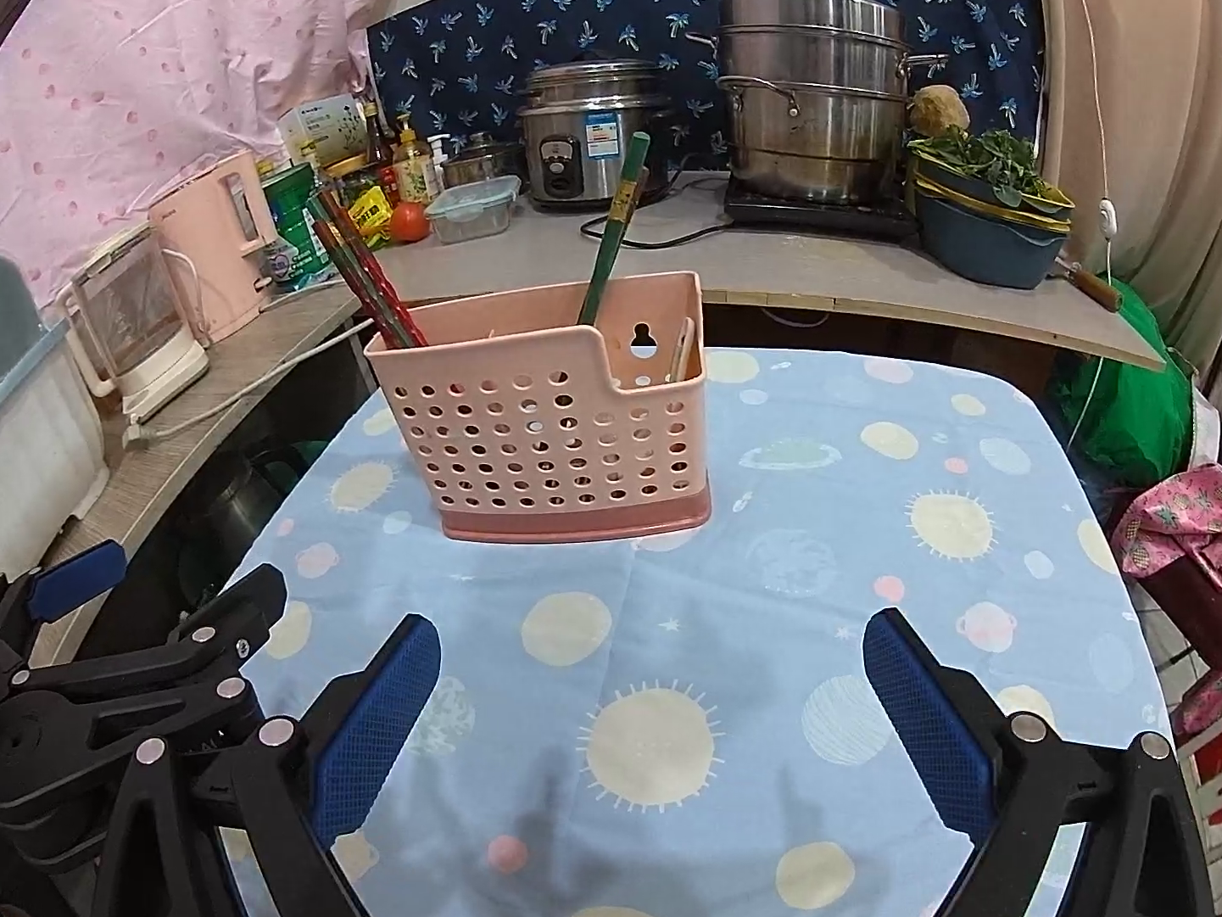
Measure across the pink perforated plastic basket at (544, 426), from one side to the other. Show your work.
Actual size: about 16.0 cm
Edge pixels: (529, 288), (557, 541)
Size in pixels = sqrt((557 - 529)^2 + (541 - 288)^2) = 255 px
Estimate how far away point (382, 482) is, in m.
0.40
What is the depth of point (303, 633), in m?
0.29
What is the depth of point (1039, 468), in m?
0.35
